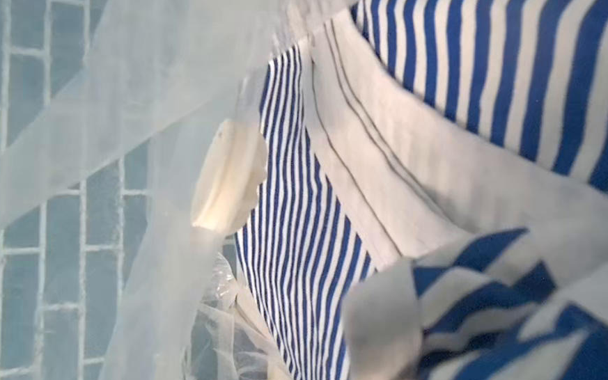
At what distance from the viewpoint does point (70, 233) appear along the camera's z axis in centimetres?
57.2

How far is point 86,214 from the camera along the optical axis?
22.78 inches

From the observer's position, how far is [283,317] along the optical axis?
0.25m

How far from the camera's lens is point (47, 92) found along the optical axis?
0.56m

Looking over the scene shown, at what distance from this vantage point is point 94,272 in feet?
1.90

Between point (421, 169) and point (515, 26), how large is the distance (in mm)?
48

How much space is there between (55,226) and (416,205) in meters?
0.54

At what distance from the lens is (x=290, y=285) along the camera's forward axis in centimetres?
23.8

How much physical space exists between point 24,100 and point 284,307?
0.47 meters

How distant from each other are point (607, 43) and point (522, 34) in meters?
0.02

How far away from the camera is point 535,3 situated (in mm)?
97

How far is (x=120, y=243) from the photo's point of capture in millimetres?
592

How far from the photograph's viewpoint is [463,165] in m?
0.12

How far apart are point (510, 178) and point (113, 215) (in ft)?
1.83

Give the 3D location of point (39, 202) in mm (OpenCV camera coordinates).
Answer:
(-304, 12, 557)

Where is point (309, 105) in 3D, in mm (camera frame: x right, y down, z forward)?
(3, -34, 197)

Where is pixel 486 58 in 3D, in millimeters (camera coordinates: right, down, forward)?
(44, -29, 109)
